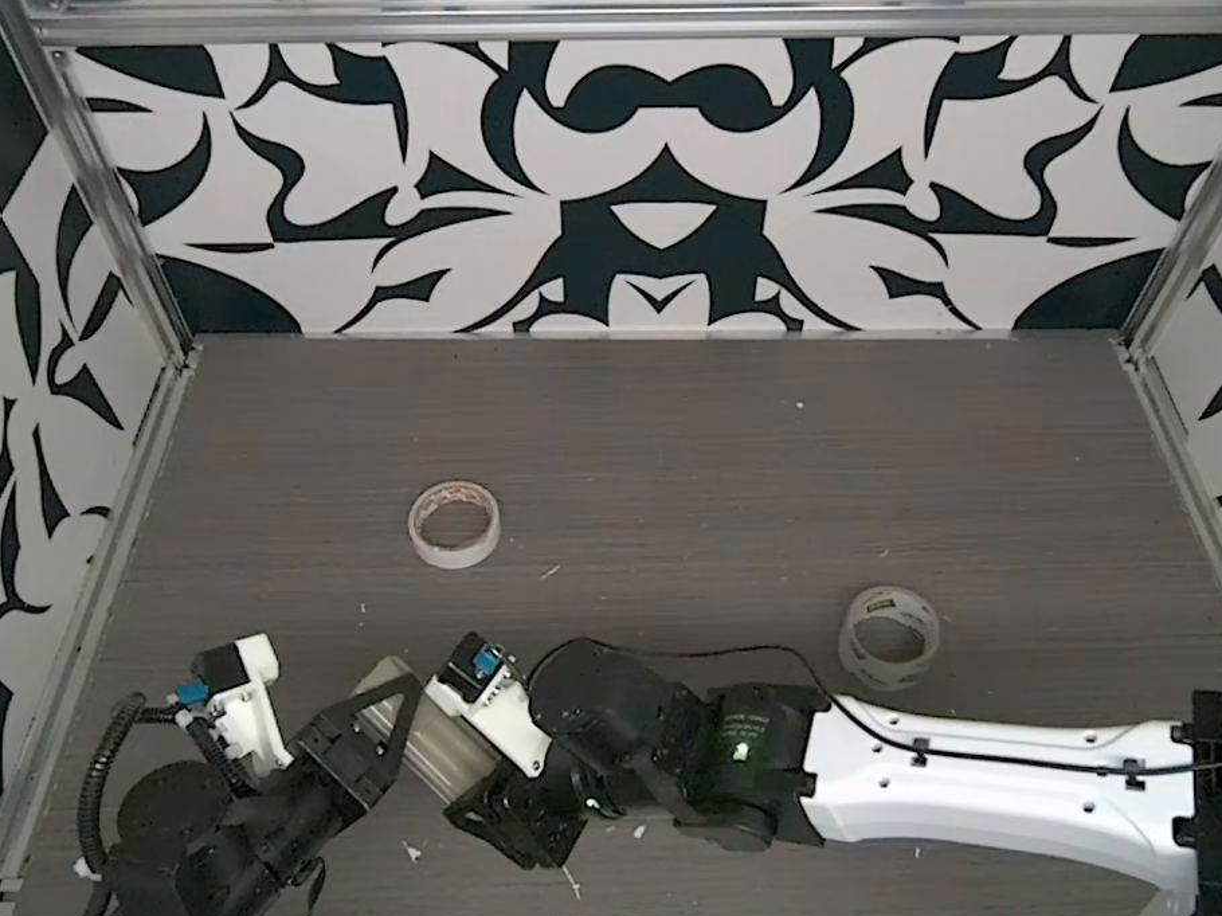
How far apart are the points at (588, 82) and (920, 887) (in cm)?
80.1
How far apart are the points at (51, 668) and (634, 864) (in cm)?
61.5
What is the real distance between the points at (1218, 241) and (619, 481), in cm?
71.4
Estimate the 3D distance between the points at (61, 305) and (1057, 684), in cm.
104.9
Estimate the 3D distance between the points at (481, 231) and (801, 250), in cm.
37.0
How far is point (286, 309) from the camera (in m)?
1.242
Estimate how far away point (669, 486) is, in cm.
109.2
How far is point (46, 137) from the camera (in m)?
1.014
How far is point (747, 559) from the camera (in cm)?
104.3
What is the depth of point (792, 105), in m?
1.039
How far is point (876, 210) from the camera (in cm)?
112.8
